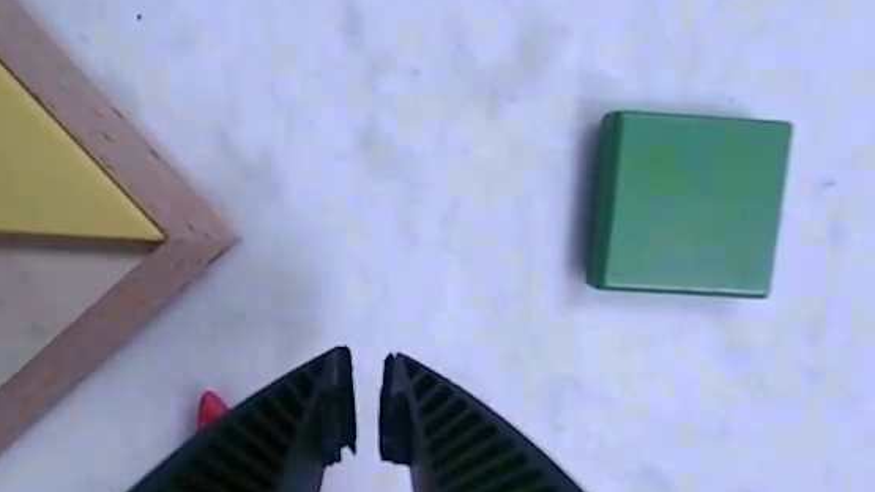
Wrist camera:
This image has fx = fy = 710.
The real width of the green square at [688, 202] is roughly 3.6 centimeters.
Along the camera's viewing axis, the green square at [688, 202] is 13.8 centimeters out.
